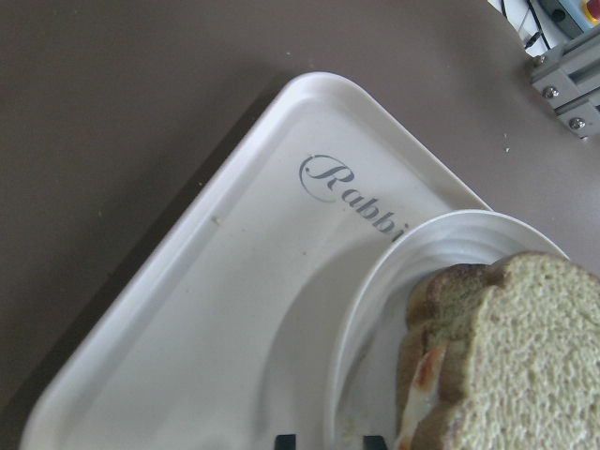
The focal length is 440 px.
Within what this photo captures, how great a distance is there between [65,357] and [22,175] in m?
0.067

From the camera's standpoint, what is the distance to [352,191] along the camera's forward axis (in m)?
0.223

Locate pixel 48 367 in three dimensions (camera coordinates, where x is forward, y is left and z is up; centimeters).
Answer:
(14.7, 8.5, -4.7)

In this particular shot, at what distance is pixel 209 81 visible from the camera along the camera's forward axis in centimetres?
20.3

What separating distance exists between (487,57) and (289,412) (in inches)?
10.75

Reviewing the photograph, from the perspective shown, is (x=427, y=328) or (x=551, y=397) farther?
(x=427, y=328)

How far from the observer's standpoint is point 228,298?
7.07 inches

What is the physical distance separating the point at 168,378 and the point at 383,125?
0.163 metres

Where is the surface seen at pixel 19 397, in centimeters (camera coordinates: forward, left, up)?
(14.1, 9.2, -5.5)

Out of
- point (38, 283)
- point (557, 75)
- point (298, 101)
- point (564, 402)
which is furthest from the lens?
point (557, 75)

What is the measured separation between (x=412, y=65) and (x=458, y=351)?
180mm

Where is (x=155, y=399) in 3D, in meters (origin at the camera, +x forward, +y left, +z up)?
(0.158, 0.053, -0.062)

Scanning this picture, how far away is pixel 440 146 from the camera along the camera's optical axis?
26.5 centimetres

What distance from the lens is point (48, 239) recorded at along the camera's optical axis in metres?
0.157

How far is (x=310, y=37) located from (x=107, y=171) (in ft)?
0.439

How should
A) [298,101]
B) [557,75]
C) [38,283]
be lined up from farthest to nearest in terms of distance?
[557,75] > [298,101] > [38,283]

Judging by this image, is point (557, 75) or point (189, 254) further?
point (557, 75)

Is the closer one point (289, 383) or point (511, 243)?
point (289, 383)

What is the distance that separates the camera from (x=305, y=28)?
0.239 metres

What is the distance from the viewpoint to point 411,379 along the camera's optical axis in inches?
7.52

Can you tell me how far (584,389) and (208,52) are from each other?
0.221 m

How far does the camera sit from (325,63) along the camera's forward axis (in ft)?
0.784

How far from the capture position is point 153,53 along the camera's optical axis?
0.194 metres
